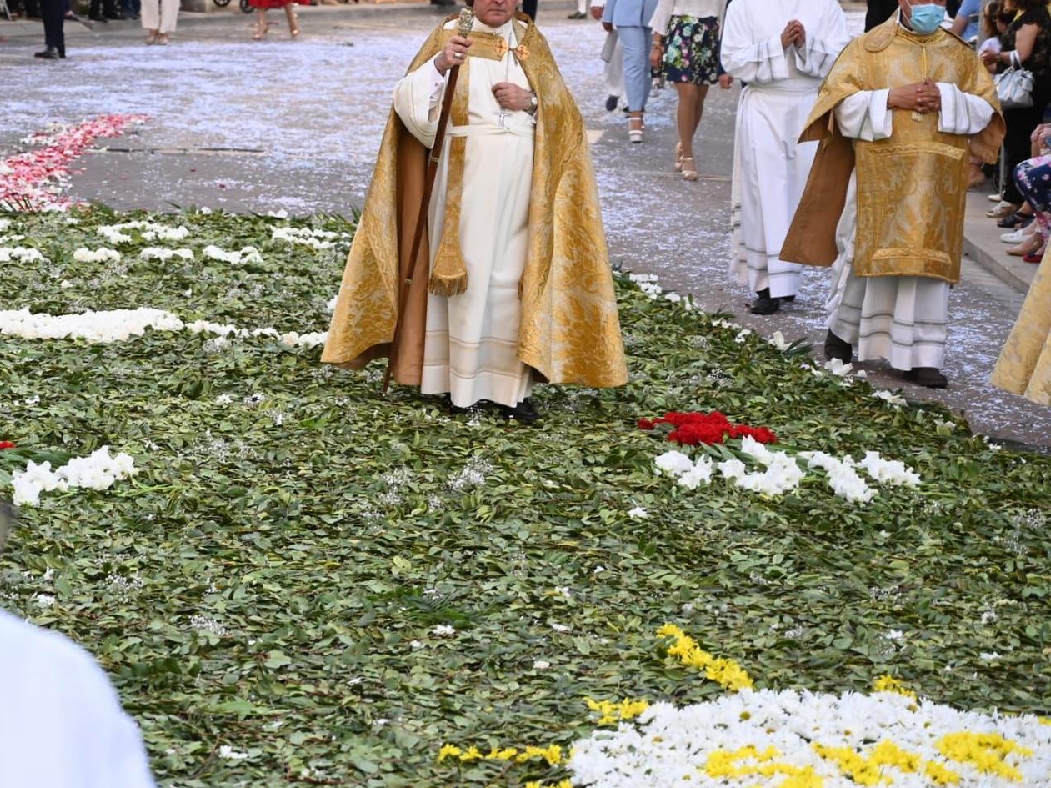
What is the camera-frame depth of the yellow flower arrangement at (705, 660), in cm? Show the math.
Edges: (657, 631), (752, 688)
Physical size across the view ≈ 31.3 cm
Size in the image = √((752 - 657)² + (688 - 631)²) = 111 px
Focal length ≈ 2340 px
Distance = focal length × physical size / size in the image = 2340 × 31.3 / 111 = 659.8 cm
